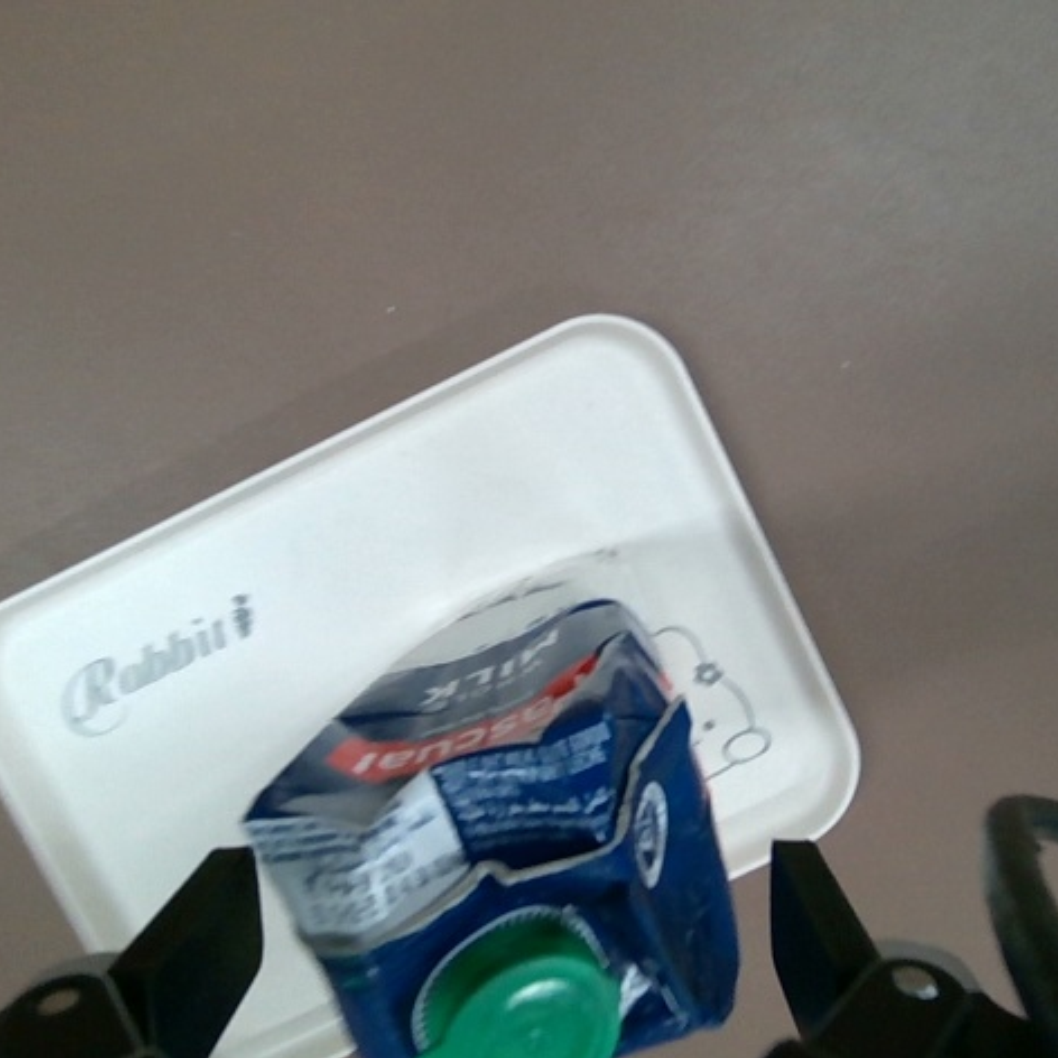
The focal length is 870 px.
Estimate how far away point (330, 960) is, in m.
0.14
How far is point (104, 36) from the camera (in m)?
0.31
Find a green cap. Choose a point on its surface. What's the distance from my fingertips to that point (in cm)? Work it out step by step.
Where the fingertips would meet: at (515, 857), depth ≈ 16.4 cm
Green cap: at (530, 1009), depth ≈ 13.6 cm
Ahead = object depth − fingertip depth = 13.6 − 16.4 = -2.8 cm
Right of the fingertips ≈ 0.4 cm
Down from the fingertips ≈ 1.4 cm
Total distance = √(ahead² + right² + down²) = √((-2.8)² + 0.4² + 1.4²) = 3.2 cm
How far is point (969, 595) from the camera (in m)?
0.33
